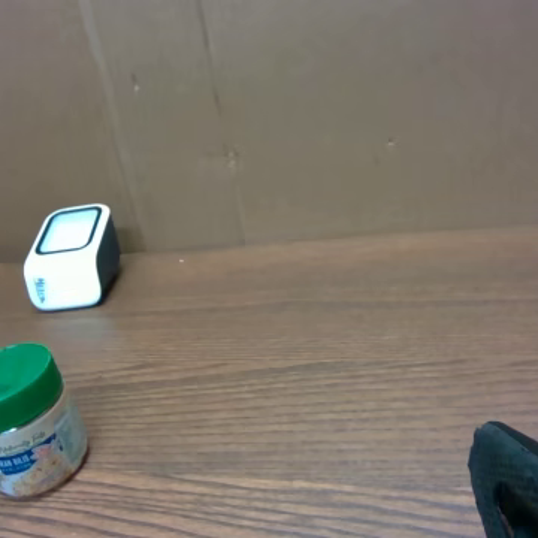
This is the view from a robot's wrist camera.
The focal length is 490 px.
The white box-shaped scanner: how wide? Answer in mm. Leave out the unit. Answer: 108
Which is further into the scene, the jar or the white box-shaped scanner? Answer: white box-shaped scanner
